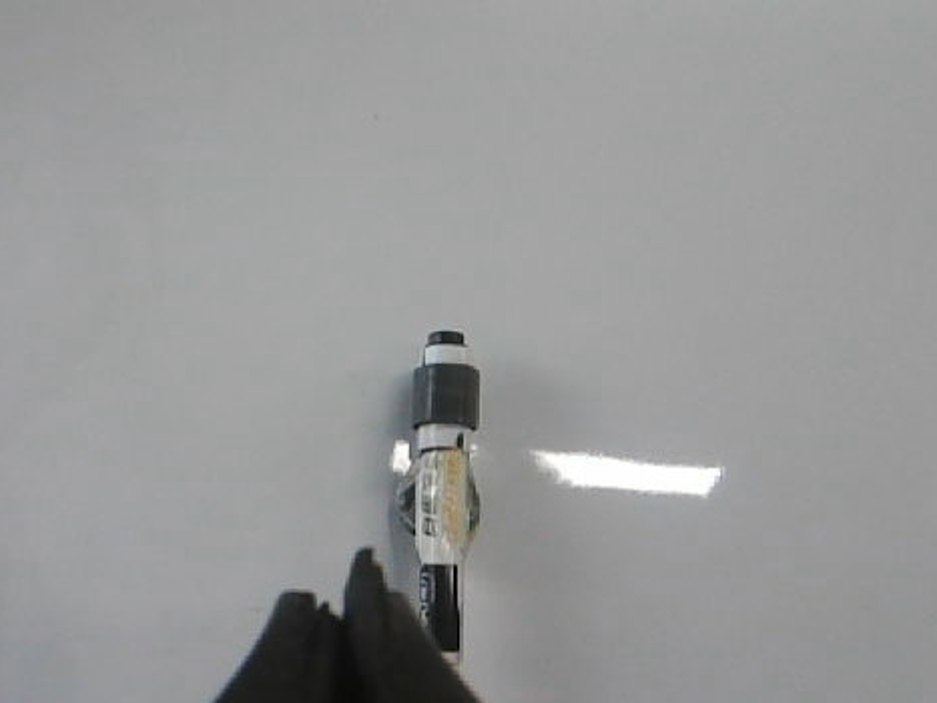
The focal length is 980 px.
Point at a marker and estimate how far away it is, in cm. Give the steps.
Pixel: (440, 473)
Edge pixels: (398, 493), (478, 493)
Apparent size = 478 - 398 = 80 px
Real size ≈ 2.8 cm
Distance = focal length × real size / apparent size = 980 × 2.8 / 80 = 34.3 cm
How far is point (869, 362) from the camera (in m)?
0.370
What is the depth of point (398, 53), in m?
0.379
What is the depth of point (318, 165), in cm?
37.3
